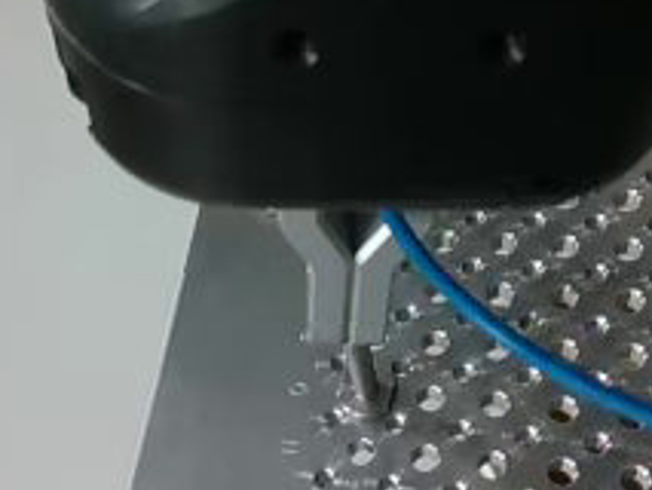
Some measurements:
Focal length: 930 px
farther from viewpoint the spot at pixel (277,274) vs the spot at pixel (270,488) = spot at pixel (277,274)
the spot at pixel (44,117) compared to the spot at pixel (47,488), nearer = spot at pixel (47,488)
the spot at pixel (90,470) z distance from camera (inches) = 12
